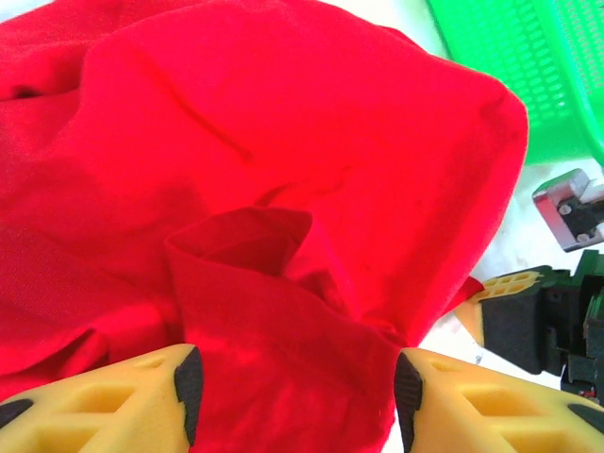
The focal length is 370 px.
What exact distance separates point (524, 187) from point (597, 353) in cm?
24.5

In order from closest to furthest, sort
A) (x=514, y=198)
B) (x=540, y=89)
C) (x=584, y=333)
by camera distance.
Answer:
(x=584, y=333) < (x=540, y=89) < (x=514, y=198)

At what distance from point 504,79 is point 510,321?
20.7 centimetres

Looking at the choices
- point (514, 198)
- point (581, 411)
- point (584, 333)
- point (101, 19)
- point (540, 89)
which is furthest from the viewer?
point (514, 198)

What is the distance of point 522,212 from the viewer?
15.07 inches

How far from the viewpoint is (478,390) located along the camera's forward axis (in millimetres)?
71

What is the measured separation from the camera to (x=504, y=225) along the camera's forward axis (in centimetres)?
36.2

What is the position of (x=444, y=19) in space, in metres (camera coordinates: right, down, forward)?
(0.139, -0.198, 0.345)

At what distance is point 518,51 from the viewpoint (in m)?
0.297

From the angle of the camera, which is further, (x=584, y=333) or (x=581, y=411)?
(x=584, y=333)

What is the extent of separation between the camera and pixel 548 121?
29.8 centimetres

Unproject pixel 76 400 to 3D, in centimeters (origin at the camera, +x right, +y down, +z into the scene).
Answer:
(-4.0, 3.1, 6.7)

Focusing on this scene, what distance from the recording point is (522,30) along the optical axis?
0.288m

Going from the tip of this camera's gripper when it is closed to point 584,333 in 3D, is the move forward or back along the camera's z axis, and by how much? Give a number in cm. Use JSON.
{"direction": "forward", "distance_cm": 10.4}

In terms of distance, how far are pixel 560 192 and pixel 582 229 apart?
24mm

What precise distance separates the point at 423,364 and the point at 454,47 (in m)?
0.356

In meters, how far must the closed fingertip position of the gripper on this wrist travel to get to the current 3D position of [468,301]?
0.214

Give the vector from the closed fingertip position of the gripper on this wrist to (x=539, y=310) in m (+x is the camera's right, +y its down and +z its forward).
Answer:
(0.152, 0.017, 0.136)

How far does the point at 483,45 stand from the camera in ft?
1.054

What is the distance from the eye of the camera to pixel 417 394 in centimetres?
7.9

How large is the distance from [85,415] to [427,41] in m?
0.390

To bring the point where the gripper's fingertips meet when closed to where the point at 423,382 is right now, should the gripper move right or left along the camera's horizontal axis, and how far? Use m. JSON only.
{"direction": "right", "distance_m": 0.025}

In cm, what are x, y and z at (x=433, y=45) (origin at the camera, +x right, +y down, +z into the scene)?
(13.2, -17.7, 35.4)

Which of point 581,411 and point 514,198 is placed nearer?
point 581,411

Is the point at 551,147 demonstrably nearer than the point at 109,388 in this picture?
No

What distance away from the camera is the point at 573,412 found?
0.203 feet

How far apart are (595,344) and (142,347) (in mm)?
226
